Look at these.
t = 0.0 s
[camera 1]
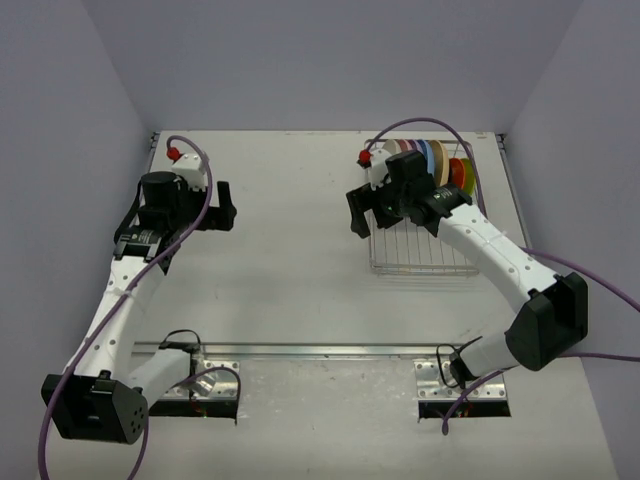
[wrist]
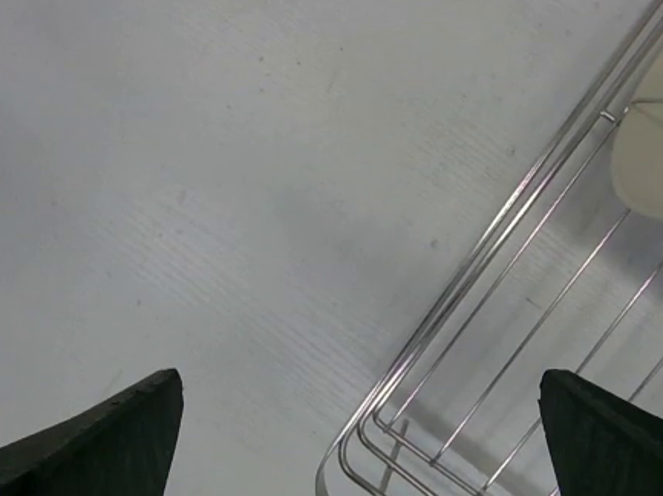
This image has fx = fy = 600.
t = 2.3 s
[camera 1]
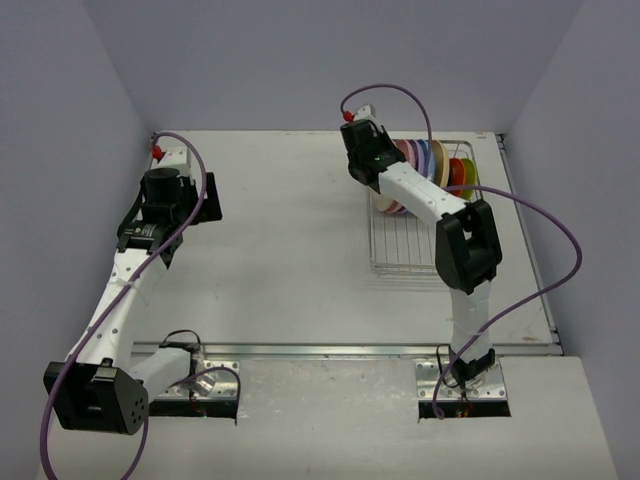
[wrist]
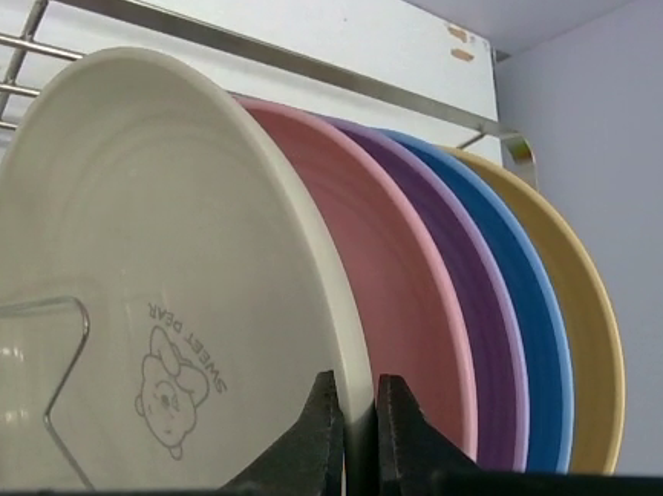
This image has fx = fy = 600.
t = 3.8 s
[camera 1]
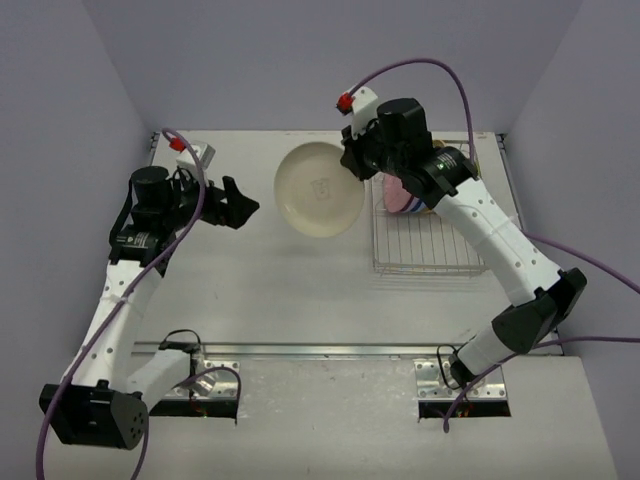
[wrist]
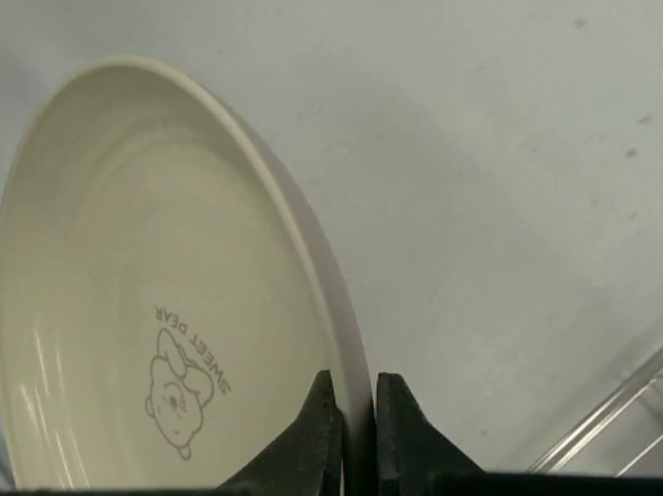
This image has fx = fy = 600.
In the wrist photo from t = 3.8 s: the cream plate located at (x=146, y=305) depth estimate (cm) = 20.1
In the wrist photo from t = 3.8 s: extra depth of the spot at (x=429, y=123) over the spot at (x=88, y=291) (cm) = 23.4
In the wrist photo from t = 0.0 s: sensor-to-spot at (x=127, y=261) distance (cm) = 35.2
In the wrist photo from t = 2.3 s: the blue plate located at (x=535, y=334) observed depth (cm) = 18.1
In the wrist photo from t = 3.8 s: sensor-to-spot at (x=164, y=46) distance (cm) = 49.5
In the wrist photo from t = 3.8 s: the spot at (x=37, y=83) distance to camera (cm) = 50.4
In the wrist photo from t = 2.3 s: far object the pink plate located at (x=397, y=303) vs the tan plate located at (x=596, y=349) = tan plate
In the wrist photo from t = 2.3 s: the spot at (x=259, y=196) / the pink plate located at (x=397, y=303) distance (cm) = 4.6
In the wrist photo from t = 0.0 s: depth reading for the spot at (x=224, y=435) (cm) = 34.6
